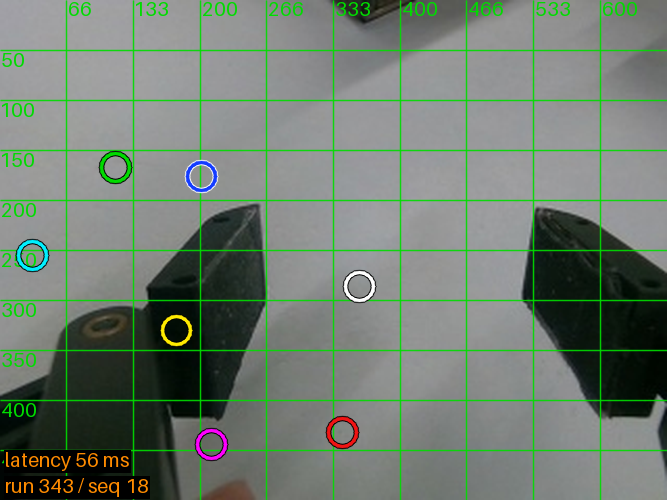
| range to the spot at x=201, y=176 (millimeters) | 154 |
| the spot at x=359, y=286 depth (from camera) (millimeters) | 140 |
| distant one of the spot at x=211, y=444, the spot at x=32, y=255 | spot at x=32, y=255 |
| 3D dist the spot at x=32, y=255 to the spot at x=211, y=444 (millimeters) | 78 |
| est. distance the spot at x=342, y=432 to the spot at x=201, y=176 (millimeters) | 93 |
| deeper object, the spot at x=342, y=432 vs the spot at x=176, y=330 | spot at x=342, y=432 |
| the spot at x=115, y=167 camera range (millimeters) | 154 |
